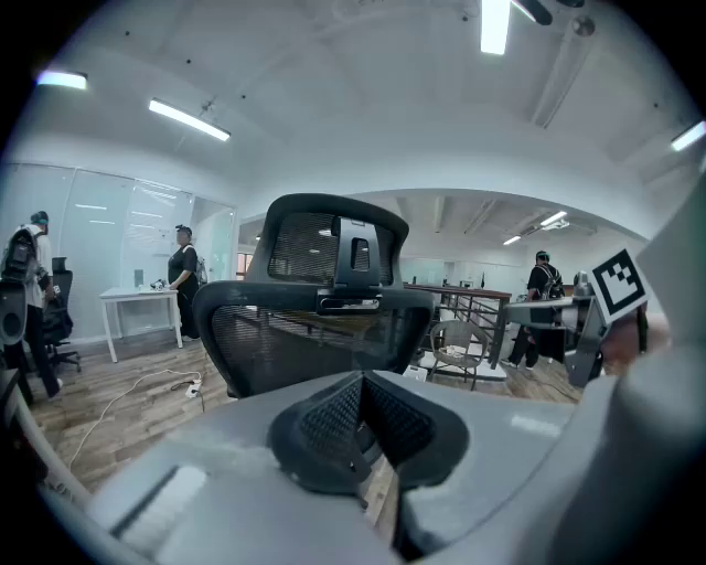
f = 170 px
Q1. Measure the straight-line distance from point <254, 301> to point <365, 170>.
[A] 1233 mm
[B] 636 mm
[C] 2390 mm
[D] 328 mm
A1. [C] 2390 mm

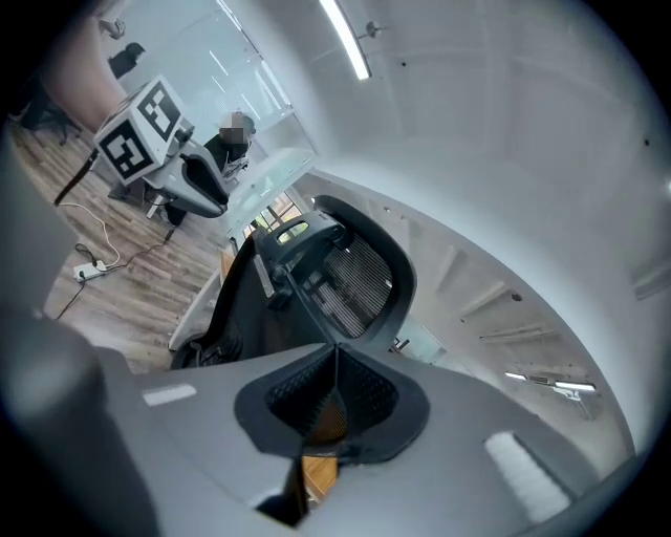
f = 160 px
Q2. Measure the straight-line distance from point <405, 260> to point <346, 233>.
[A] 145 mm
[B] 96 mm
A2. [B] 96 mm

